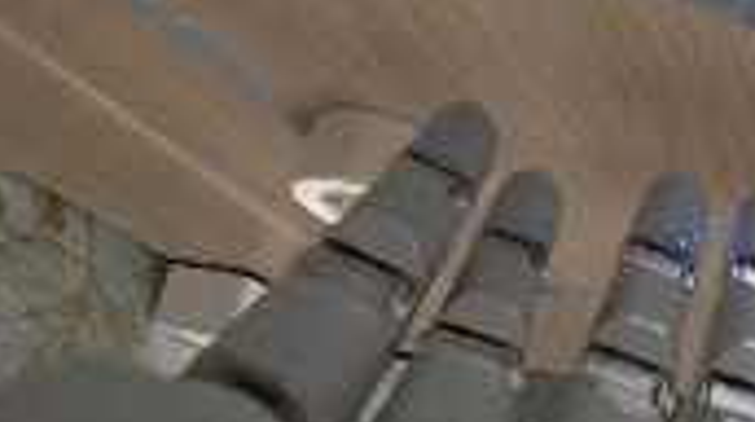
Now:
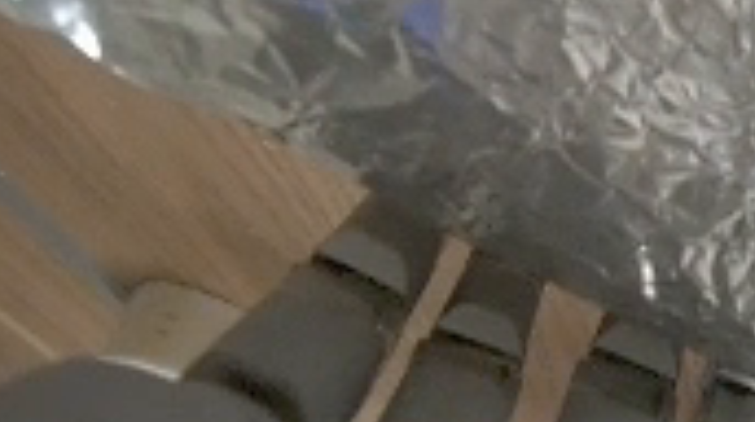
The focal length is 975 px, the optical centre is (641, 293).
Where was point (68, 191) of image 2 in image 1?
[250, 32]
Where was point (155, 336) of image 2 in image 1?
[335, 157]
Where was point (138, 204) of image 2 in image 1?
[311, 34]
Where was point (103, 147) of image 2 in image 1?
out of view
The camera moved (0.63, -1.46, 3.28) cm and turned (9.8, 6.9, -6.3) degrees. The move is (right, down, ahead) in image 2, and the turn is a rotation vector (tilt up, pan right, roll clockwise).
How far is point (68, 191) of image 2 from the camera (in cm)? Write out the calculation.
Same point in image 1: (250, 32)
Lens distortion: small, but non-square pixels can throw off triangulation
Depth ~ 30.2 cm
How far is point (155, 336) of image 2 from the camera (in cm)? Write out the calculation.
Same point in image 1: (335, 157)
Lens distortion: small, but non-square pixels can throw off triangulation
Depth ~ 33.6 cm
